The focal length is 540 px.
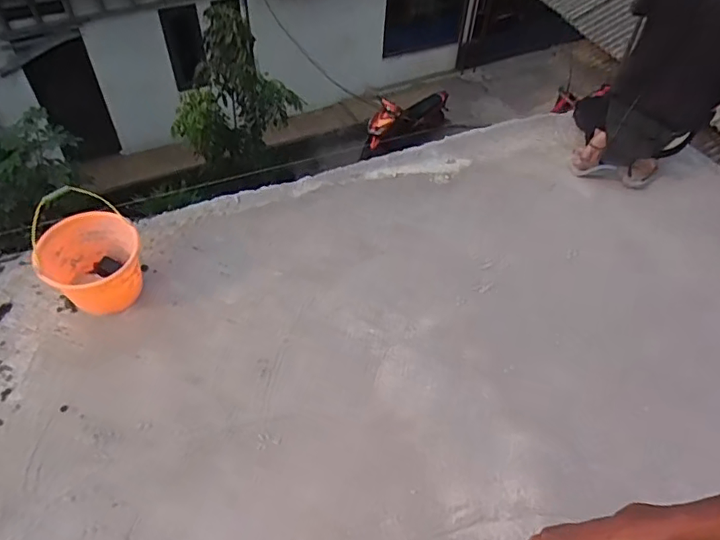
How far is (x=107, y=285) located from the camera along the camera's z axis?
1.642 metres

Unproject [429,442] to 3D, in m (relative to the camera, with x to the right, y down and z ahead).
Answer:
(0.193, 0.479, 1.488)

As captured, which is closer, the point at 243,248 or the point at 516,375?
the point at 516,375

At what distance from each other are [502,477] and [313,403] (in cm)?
55.0

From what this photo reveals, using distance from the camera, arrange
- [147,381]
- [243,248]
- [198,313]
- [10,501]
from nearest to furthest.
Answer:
1. [10,501]
2. [147,381]
3. [198,313]
4. [243,248]

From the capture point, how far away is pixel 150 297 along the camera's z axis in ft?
5.792

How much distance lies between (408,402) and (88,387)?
0.914 meters

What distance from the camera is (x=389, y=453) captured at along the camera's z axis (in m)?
1.469

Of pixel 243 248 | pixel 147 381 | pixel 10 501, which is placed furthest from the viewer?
pixel 243 248

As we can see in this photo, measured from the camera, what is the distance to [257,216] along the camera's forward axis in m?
2.036

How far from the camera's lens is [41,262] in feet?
5.263

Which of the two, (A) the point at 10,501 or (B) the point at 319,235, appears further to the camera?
(B) the point at 319,235

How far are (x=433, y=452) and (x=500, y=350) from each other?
0.389 metres

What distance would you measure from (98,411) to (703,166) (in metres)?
2.260

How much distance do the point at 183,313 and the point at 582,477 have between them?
4.103 feet

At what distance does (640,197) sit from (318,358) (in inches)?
51.35

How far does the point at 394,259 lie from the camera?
6.144 ft

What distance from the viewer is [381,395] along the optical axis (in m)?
1.580

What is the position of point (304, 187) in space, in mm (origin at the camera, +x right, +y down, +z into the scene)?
(-227, -340, 2204)

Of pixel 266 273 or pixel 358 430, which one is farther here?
pixel 266 273

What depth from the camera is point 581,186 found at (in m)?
2.014

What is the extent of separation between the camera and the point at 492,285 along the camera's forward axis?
1.768 metres

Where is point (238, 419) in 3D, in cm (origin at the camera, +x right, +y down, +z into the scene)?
(-34.1, 41.8, 150.2)
